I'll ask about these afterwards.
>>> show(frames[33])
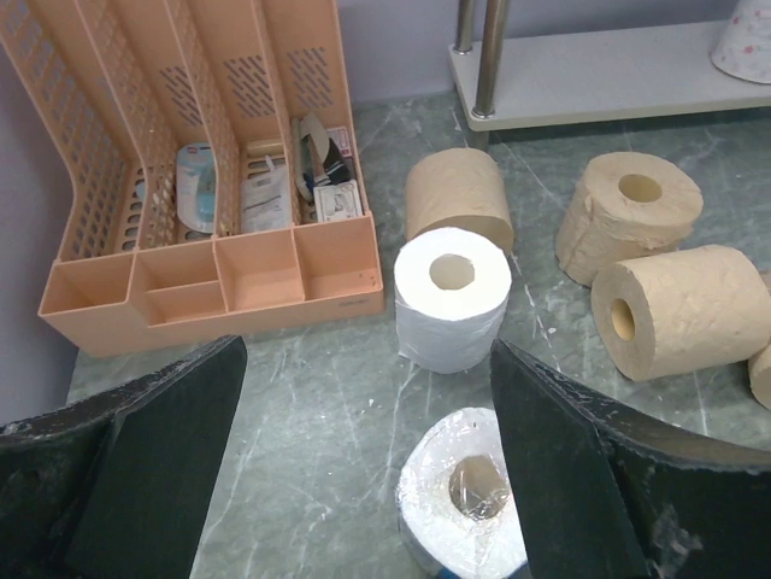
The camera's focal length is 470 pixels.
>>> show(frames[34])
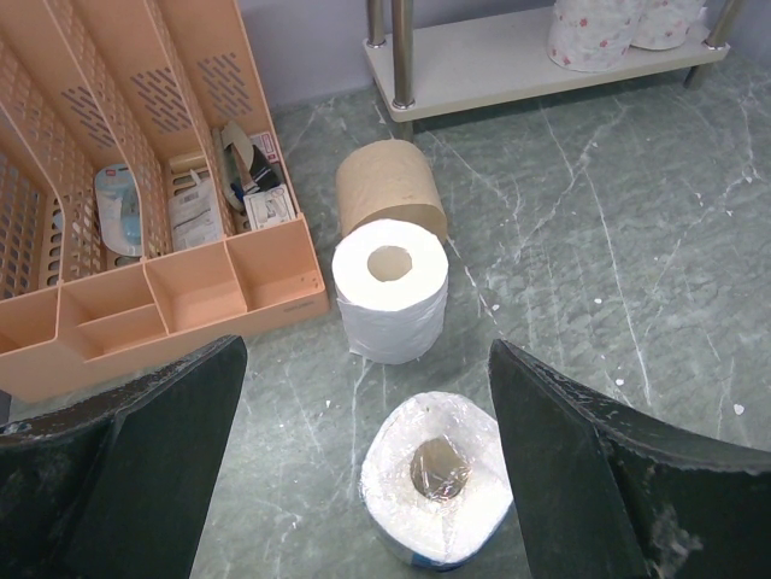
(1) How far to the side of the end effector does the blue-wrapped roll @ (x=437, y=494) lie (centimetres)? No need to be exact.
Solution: right: 3
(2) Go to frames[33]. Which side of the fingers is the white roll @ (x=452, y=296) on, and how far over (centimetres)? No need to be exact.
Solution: right: 6
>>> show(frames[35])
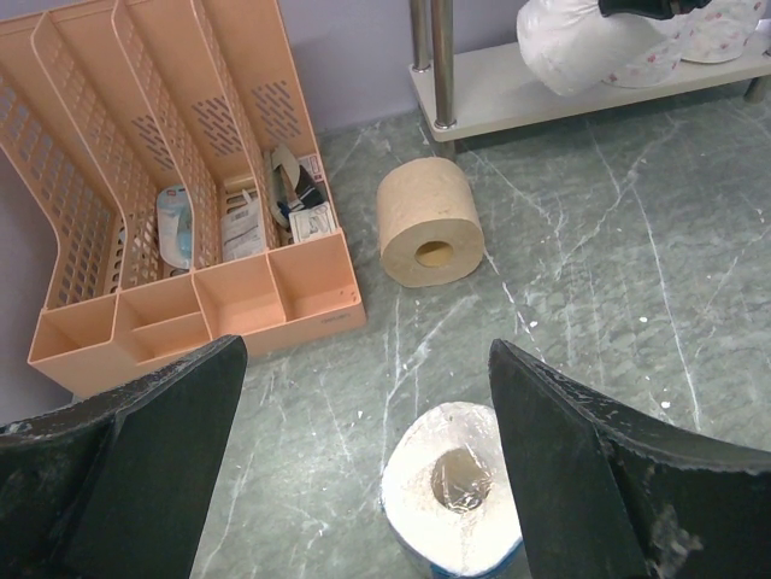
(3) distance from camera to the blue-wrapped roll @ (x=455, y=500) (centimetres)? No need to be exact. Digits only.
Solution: 30
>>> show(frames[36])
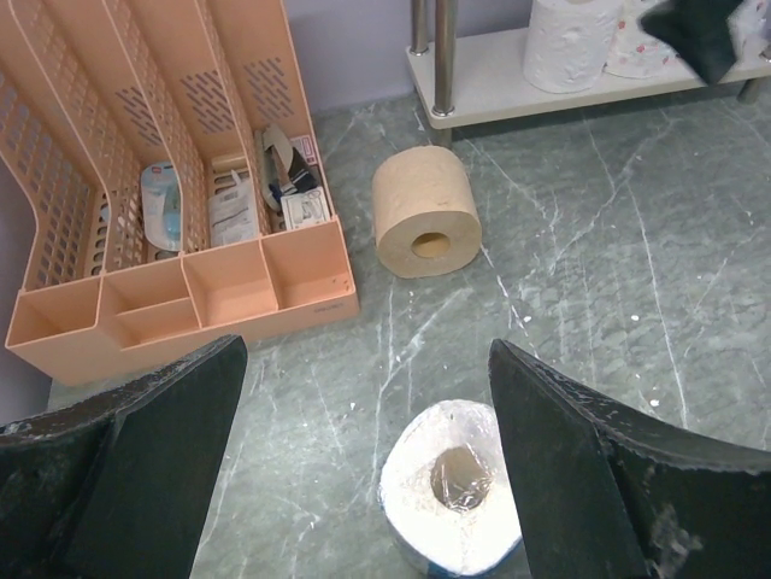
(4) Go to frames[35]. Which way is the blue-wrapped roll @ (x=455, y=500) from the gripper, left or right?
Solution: right
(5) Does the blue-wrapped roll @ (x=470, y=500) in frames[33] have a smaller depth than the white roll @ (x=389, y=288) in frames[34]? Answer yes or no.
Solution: yes
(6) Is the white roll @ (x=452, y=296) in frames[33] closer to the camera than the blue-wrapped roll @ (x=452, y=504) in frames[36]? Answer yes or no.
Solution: no
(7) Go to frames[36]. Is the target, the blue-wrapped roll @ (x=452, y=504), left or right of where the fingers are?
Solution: right
